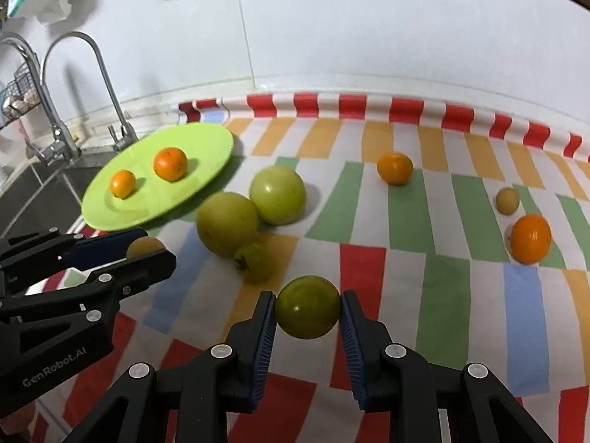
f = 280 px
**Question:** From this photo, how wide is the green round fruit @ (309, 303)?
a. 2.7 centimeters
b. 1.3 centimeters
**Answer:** a.

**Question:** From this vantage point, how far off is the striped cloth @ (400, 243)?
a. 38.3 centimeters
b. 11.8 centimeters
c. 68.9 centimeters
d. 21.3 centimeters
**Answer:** d.

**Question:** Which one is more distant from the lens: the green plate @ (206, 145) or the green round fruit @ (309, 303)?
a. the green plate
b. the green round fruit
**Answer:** a.

